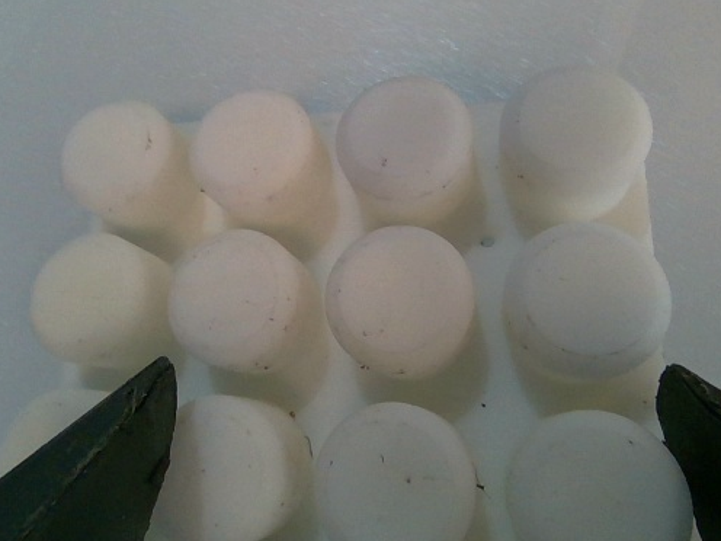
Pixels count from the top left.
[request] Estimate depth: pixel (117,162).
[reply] 116 millimeters
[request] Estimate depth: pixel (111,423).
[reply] 81 millimeters
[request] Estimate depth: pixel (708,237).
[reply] 116 millimeters
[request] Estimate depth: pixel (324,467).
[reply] 93 millimeters
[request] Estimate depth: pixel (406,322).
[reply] 96 millimeters
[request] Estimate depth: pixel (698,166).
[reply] 120 millimeters
